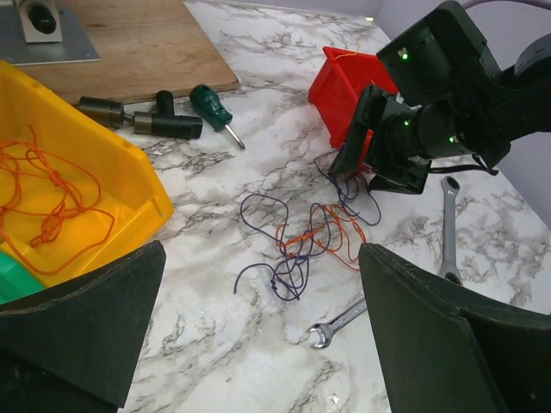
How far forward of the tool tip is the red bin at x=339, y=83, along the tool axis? 369mm
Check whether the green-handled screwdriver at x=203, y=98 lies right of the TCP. No
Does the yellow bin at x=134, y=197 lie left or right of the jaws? Left
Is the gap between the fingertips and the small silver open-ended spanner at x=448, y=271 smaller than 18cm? No
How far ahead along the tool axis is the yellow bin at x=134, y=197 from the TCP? 131mm
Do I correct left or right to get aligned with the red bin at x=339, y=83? Right
